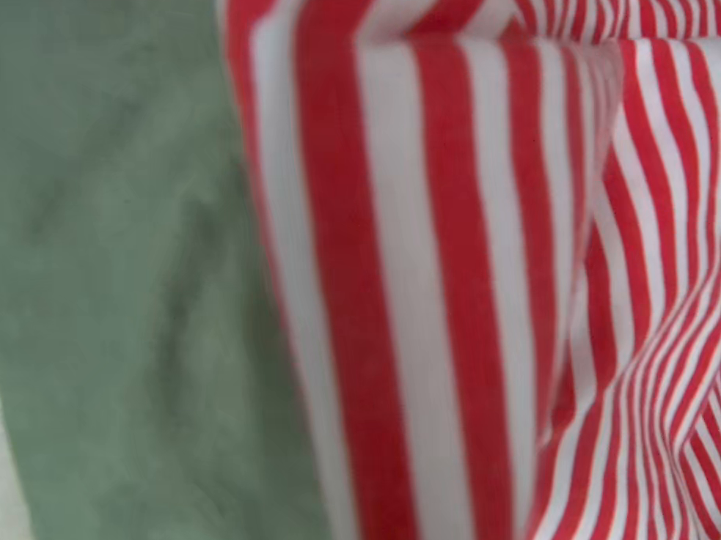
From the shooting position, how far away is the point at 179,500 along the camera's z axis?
0.131 metres

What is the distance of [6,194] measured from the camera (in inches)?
4.55

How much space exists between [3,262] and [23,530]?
0.228 ft

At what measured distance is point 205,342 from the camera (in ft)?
0.411

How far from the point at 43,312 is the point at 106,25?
0.059 meters

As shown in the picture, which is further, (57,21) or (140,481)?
(140,481)

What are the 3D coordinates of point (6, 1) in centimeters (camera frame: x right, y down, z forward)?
(-6.8, -5.1, 10.6)

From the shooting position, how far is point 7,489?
146mm

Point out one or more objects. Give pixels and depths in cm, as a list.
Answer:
- red-and-white striped garment [647,234]: 13.3 cm

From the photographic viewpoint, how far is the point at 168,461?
0.423 feet

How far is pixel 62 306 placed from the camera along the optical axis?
0.400 feet

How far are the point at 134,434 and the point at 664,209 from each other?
149 mm

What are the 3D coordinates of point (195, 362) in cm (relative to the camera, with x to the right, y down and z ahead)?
(-3.6, 1.9, 12.6)

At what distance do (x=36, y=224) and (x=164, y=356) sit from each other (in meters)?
0.037

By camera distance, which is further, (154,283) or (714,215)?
(714,215)

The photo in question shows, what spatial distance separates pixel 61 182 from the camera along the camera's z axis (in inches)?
4.55

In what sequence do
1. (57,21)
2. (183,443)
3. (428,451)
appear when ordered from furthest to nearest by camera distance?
(183,443), (57,21), (428,451)

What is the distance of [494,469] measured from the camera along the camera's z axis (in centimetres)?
8.5
